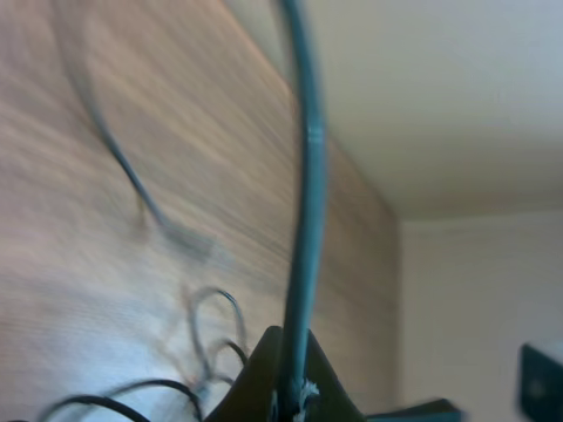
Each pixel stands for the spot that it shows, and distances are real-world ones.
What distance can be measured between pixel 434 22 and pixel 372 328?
0.502 m

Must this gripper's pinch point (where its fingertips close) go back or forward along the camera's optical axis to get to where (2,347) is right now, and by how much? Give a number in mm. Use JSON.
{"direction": "forward", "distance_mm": 115}

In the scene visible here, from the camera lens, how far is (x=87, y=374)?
247 millimetres

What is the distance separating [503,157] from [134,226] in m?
0.624

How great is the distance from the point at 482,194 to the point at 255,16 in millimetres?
585

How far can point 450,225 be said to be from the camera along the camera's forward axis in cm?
87.8

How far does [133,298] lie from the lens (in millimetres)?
282

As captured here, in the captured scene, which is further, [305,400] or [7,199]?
[7,199]

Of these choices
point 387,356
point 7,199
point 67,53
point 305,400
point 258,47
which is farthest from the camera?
point 387,356

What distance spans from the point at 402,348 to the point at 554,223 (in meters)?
0.411

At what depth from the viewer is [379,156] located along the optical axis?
0.688 metres

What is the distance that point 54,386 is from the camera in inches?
9.03

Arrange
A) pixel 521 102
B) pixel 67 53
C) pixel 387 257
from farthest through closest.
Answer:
pixel 387 257, pixel 521 102, pixel 67 53

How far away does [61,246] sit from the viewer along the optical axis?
0.795 feet

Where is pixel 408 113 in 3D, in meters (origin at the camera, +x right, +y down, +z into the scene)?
(0.194, -0.149, 0.573)

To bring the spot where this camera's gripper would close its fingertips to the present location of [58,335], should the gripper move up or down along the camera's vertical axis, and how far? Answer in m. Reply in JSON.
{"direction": "down", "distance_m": 0.042}

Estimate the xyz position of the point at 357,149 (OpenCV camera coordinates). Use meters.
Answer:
(0.135, -0.110, 0.675)

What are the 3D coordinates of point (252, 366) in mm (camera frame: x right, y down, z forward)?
(-5, 29, 71)

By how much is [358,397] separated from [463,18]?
0.553 metres

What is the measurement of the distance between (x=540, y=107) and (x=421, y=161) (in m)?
0.205

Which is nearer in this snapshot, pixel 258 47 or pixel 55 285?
pixel 55 285

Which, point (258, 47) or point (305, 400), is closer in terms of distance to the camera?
point (305, 400)

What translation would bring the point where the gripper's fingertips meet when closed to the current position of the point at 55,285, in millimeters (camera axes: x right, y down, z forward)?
(-141, 12, 142)

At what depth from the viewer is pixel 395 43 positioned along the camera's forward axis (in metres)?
0.459

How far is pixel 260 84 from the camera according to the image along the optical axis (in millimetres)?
461

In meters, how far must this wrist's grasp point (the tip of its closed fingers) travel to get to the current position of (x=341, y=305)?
0.516

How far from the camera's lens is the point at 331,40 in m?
0.464
